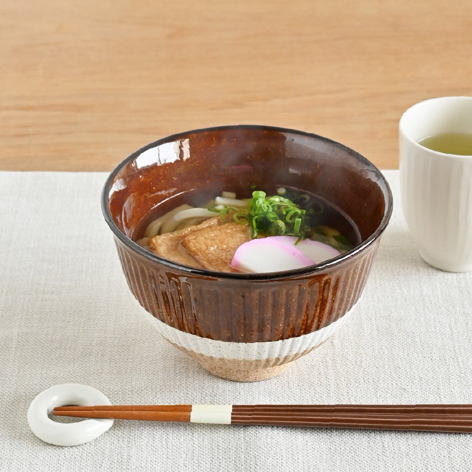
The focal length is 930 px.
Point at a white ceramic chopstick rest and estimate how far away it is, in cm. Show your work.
Location: (66, 429)
Endpoints: (28, 417), (111, 403)
Apparent size = √((111 - 28)² + (417 - 403)²) = 84 px
Real size ≈ 4.4 cm
Depth = focal length · real size / apparent size = 930 · 4.4 / 84 = 48.7 cm
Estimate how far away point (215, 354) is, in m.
0.488
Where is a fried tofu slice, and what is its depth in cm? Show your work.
Location: (174, 245)
Endpoints: (155, 254), (221, 221)
Apparent size = √((221 - 155)² + (254 - 221)²) = 74 px
Real size ≈ 4.2 cm
Depth = focal length · real size / apparent size = 930 · 4.2 / 74 = 52.8 cm
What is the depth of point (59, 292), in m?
0.587
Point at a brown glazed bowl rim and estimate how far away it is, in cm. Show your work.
Location: (243, 275)
Endpoints: (101, 209), (389, 214)
Apparent size = √((389 - 101)² + (214 - 209)²) = 288 px
Real size ≈ 14.3 cm
Depth = focal length · real size / apparent size = 930 · 14.3 / 288 = 46.2 cm
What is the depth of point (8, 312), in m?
0.570
